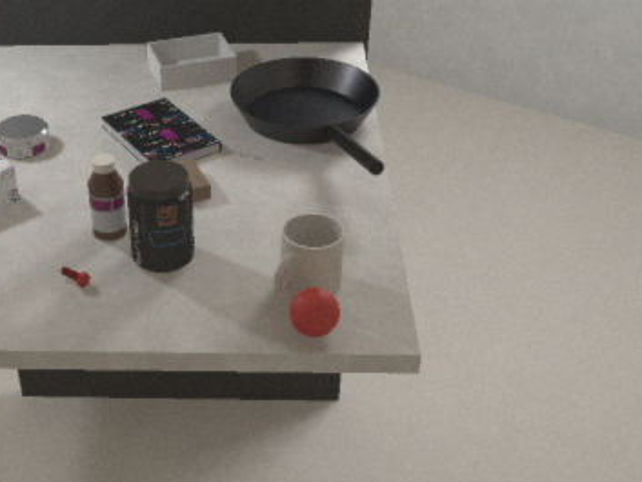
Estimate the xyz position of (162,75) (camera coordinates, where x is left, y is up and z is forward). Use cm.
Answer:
(26.8, 28.1, 173.1)

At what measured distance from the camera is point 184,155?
1554 millimetres

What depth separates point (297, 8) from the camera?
1.877 metres

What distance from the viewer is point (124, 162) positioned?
1.556 m

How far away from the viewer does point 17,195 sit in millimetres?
1453

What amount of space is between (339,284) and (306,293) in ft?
0.318

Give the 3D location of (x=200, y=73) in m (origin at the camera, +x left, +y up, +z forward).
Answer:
(0.206, 0.287, 1.756)

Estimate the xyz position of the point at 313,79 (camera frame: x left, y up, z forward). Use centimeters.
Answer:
(1.4, 27.4, 176.7)

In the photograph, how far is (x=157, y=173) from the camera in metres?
1.293

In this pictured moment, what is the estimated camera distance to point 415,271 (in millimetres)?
2887

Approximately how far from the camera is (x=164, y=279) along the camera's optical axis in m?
1.325

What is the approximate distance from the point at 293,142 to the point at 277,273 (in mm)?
413

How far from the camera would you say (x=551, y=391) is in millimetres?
2523

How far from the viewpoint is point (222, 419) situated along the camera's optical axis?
7.817ft
